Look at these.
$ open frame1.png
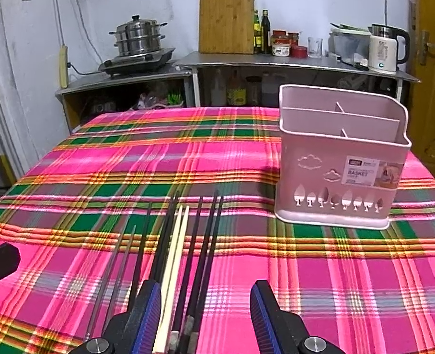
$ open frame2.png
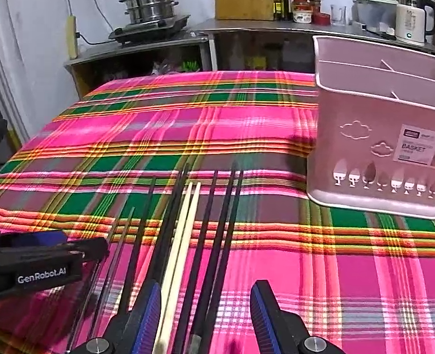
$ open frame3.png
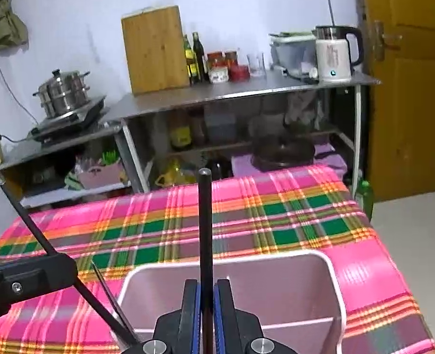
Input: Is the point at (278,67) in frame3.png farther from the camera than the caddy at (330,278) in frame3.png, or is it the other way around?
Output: The point at (278,67) in frame3.png is farther.
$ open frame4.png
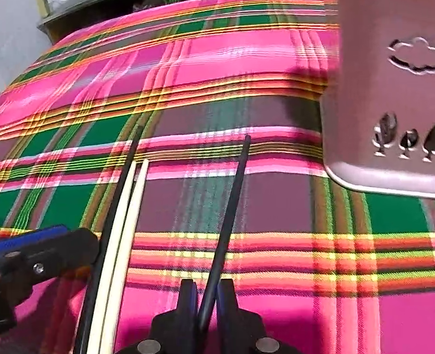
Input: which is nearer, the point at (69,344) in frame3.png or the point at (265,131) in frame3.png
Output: The point at (69,344) in frame3.png is closer to the camera.
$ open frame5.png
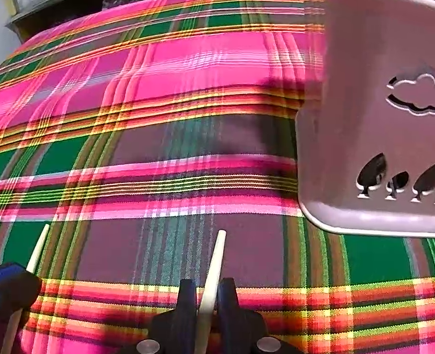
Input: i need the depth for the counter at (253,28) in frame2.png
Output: Roughly 1.16 meters.
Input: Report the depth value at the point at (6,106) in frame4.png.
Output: 0.34 meters.
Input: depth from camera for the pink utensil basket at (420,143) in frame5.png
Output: Maybe 0.09 meters.
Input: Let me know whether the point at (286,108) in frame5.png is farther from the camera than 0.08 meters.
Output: yep
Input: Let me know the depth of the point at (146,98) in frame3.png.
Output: Maybe 1.38 meters.
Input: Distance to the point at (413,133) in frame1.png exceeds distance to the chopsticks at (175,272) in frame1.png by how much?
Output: by 1.10 meters
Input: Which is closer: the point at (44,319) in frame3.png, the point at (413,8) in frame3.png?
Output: the point at (44,319) in frame3.png
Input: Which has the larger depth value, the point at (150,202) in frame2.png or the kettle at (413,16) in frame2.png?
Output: The kettle at (413,16) in frame2.png, I'd say.
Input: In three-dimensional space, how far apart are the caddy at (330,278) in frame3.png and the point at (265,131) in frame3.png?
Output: Roughly 1.40 meters.
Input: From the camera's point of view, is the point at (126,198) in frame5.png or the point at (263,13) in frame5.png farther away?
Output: The point at (263,13) in frame5.png lies farther out.
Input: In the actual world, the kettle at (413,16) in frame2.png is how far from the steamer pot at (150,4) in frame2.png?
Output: Just about 1.22 meters.
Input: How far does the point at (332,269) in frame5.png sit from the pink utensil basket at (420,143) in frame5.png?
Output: The distance is about 0.07 meters.
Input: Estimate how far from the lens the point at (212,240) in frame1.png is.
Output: 0.32 meters, roughly.
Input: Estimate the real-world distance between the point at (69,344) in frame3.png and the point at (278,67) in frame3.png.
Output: roughly 1.49 meters
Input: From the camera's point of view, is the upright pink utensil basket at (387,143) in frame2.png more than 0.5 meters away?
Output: nope
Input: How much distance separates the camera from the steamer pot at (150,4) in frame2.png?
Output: It's about 1.26 meters away.
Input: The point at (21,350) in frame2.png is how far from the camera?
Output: 0.16 meters or so.
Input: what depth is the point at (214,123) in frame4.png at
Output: Maybe 0.20 meters.
